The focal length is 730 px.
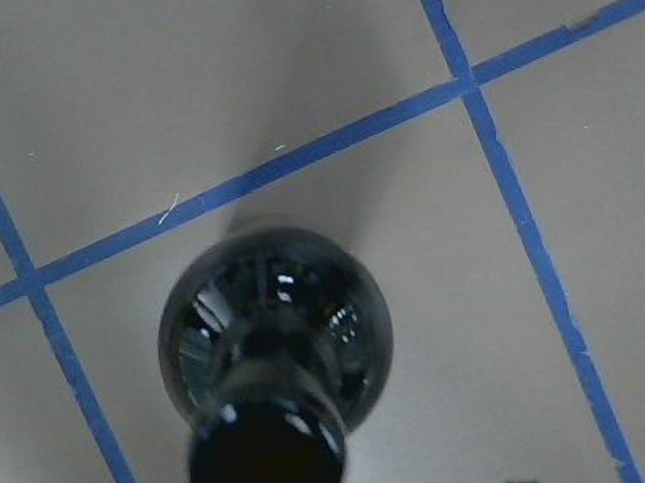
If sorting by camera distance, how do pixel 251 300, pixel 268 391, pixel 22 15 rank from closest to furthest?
pixel 268 391, pixel 251 300, pixel 22 15

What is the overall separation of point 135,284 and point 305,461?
257mm

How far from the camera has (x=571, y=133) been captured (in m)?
0.369

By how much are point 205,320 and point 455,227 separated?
192mm

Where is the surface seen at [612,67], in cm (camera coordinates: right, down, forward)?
(14.0, -8.5, 36.6)

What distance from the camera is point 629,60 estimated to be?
366mm

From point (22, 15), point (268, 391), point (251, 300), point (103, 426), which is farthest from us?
point (103, 426)

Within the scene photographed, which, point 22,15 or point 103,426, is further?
point 103,426

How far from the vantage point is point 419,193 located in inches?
14.54

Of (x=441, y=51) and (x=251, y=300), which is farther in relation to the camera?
(x=441, y=51)

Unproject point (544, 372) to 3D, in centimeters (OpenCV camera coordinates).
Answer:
(11.2, 6.7, 38.1)

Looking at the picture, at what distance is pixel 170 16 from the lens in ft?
1.166

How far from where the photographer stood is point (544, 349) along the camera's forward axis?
1.247 ft

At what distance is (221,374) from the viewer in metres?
0.191

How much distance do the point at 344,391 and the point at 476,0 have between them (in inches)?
9.06

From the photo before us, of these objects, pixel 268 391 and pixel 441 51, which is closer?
pixel 268 391

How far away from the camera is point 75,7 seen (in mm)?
353

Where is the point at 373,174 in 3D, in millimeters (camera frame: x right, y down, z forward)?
(25, -33, 368)

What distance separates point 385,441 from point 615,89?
20.9 centimetres

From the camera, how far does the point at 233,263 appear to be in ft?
0.716

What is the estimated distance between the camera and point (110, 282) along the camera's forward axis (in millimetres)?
369

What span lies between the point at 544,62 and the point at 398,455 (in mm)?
210

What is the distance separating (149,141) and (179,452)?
0.532 ft
